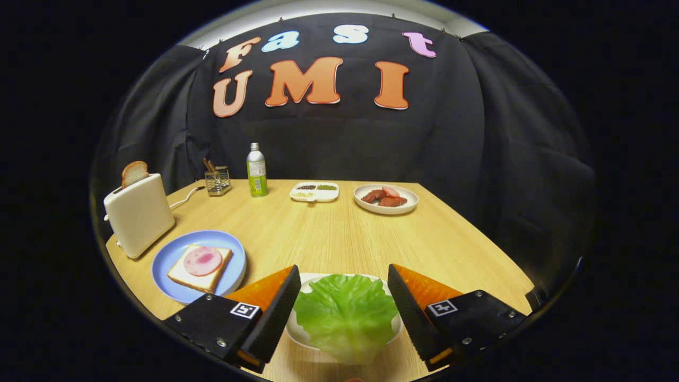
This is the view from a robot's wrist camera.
Check whether the blue plate @ 233,265 lies at a greater depth than the wooden table @ 329,233. (yes/no) No.
Estimate depth: the green lettuce leaf @ 345,313. Give it in inches. Tell me briefly. Looks like 6.1 in.
Work out how far the spot at 371,191 is from the green lettuce leaf @ 345,313. Give it in inches. Tell me briefly. About 17.8 in apart.
From where this photo was taken, how far away is the green bottle @ 257,171 in inches? Tell me briefly. About 20.1 in.
Would you say the spot at 264,243 is behind the divided white dish @ 314,191, depth-wise, from the camera's view? (yes/no) No.
How much distance lies between the spot at 260,294 and the blue plate @ 233,265, point to point in inches? Tell me briefly. Somewhere around 7.8 in.
